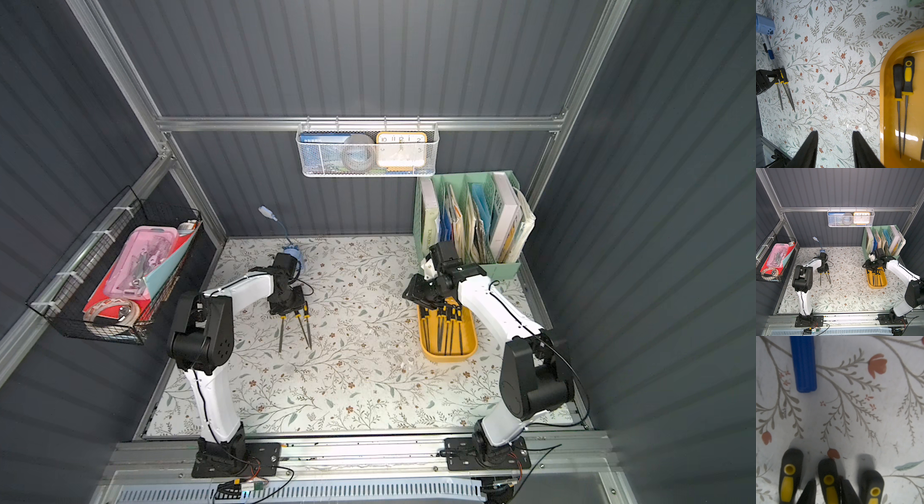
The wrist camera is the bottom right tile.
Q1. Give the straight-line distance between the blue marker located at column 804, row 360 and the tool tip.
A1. 94mm

